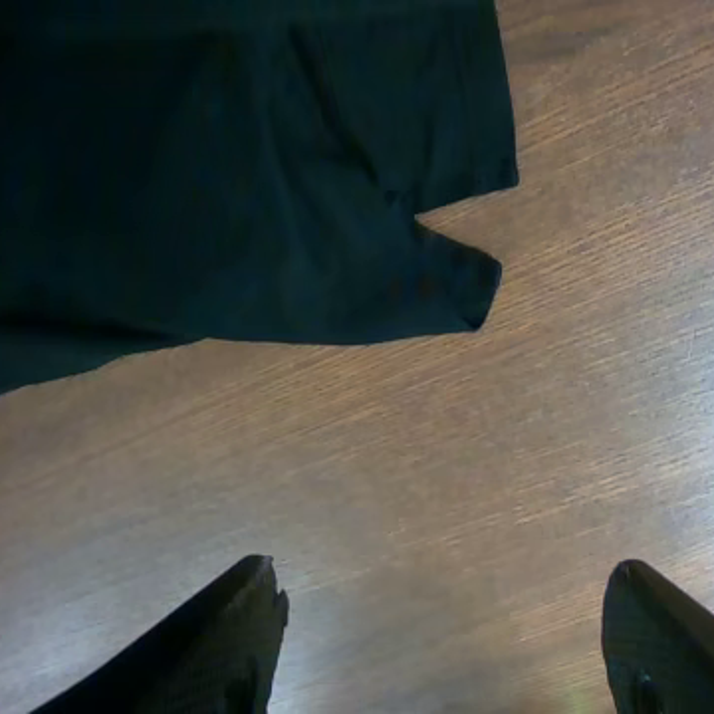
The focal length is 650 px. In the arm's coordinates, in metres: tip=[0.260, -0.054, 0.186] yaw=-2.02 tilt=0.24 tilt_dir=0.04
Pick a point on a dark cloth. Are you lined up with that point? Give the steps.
Dark cloth: at (110, 187)
Where the gripper would land: (494, 338)
Offset right in the image ≈ -0.173 m
Offset up in the image ≈ 0.066 m
Image right, in the arm's axes = (cos(yaw), sin(yaw)) = (cos(-2.02), sin(-2.02)) = (-0.434, -0.901)
Image up, in the arm's axes = (-sin(yaw), cos(yaw)) = (0.901, -0.434)
Move = offset right × image right + offset up × image up = -0.173 × (-0.434, -0.901) + 0.066 × (0.901, -0.434) = (0.135, 0.127) m
Target = tip + move = (0.260, -0.054) + (0.135, 0.127) = (0.395, 0.073) m
Length of the move = √(0.135² + 0.127²) = 0.185 m
Lined up (within 0.02 m)? 0.185 ≥ 0.02, so no
